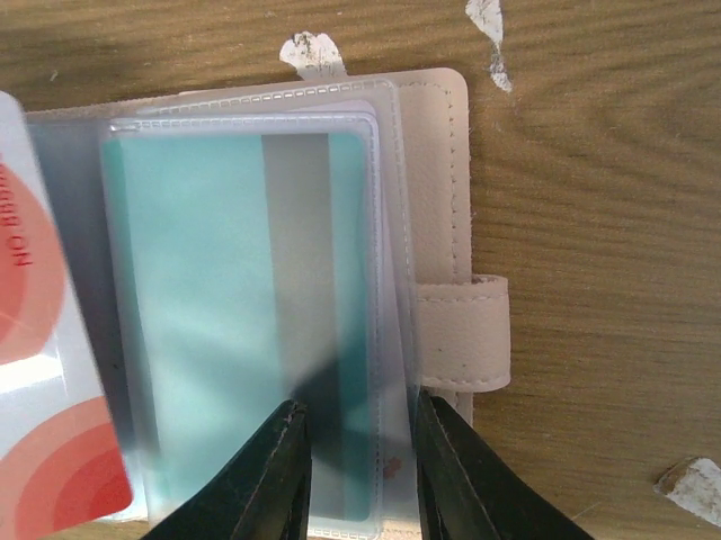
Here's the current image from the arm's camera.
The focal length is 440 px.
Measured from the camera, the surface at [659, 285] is 8.7 cm away.
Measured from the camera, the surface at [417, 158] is 8.3 cm away.
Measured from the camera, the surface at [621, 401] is 9.2 cm away.
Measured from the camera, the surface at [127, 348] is 10.0 cm away.
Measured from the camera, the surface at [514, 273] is 9.1 cm away.
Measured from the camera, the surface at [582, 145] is 8.5 cm away.
